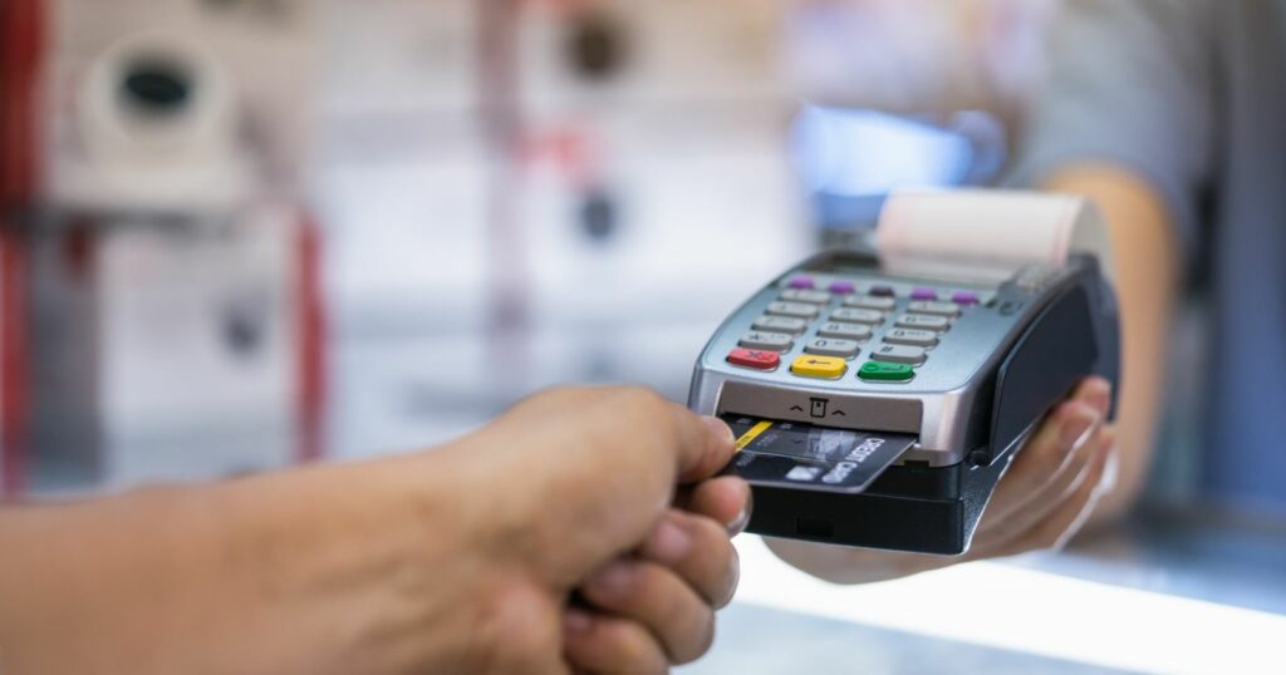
Please determine how far apart the white paper roll at (986, 231) and the credit card terminal at (909, 368) are. No need to be exact.
4 inches
how far between the spot at (1031, 306) and the spot at (386, 546)
No need to be exact.
8 inches
Next: depth of the spot at (1031, 306) minus depth of the spot at (541, 506). No need to be exact.
4 inches
Which is the more distant of the white paper roll at (986, 231) and the credit card terminal at (909, 368)?
The white paper roll
